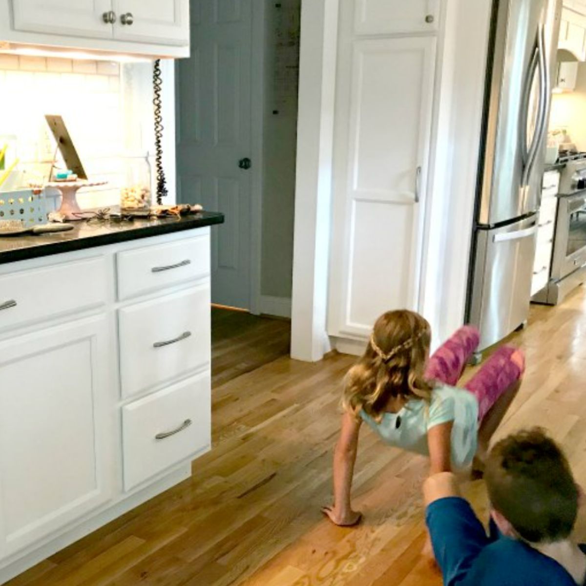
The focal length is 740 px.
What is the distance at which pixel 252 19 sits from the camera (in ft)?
14.6

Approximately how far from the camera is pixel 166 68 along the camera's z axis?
2.90m

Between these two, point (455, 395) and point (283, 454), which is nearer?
point (455, 395)

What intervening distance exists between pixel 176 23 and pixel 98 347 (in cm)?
115

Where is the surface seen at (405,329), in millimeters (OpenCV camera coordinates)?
(315, 103, 2086)

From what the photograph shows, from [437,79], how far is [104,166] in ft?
5.26

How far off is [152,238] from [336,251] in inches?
69.4

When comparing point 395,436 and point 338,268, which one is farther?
point 338,268

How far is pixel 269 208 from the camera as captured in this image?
4676 mm

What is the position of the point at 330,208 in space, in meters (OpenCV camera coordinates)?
(0.19, -0.43, 3.82)

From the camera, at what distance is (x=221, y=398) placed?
3375 millimetres

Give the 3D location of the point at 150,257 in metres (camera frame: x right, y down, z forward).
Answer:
(-0.43, -0.11, 2.23)

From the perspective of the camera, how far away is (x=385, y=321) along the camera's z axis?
2129 mm

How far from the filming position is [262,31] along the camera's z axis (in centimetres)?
444

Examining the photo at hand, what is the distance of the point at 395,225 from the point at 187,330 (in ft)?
5.21

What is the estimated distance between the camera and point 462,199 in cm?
371

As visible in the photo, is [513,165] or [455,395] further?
[513,165]

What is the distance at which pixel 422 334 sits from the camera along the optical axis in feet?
6.86

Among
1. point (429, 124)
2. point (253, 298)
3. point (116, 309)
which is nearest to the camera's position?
point (116, 309)

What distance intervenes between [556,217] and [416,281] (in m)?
1.96

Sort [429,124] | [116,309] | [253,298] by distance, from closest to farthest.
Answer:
[116,309], [429,124], [253,298]

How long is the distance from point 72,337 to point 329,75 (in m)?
2.13

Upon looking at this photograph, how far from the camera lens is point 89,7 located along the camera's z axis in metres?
2.19
